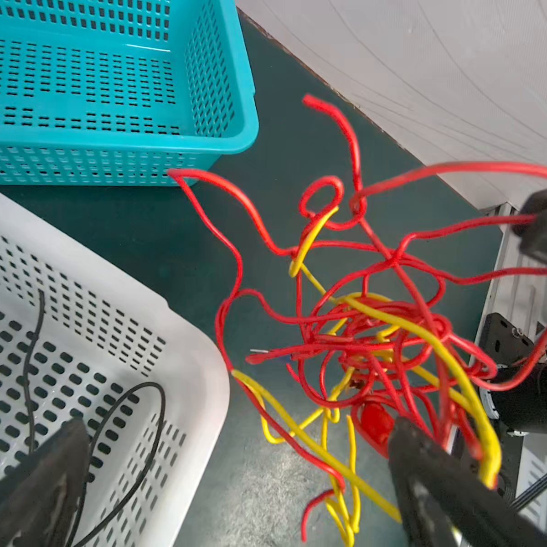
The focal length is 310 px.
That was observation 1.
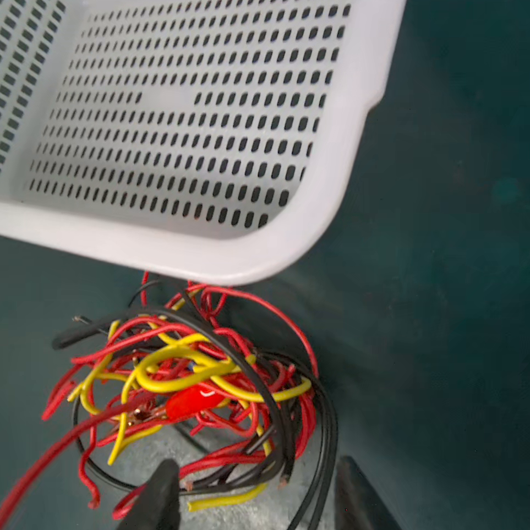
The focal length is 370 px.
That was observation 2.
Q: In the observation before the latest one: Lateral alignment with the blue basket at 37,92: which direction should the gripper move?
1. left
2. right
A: 1. left
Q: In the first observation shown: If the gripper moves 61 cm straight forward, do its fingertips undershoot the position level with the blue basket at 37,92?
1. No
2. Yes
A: 1. No
